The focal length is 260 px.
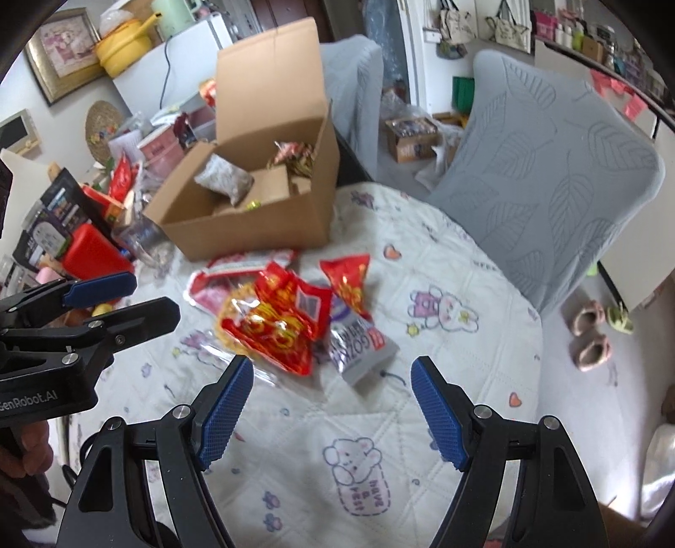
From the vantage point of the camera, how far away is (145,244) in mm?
428

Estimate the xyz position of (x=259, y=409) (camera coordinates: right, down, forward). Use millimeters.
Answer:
(-72, 119, 229)

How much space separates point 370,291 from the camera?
0.902 feet

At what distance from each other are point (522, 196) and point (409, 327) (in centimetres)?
37.2

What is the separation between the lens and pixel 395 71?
1418 mm

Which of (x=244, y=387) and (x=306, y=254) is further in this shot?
(x=306, y=254)

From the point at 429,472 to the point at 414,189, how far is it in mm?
1478

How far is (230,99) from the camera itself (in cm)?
38.2

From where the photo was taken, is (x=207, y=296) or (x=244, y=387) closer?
(x=244, y=387)

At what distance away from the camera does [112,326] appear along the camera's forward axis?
3.21 inches

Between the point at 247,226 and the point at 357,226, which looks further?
the point at 357,226

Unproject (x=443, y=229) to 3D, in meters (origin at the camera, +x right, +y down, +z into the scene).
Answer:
(0.169, -0.089, 0.365)

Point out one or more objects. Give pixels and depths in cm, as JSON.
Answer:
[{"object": "silver pouch", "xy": [363, 345], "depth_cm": 22.1}]

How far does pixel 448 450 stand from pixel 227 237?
1.054 ft

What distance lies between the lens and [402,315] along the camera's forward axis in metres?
0.253

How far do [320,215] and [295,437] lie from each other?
0.237 m

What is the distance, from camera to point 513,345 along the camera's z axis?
21.4 cm

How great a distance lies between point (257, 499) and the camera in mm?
182
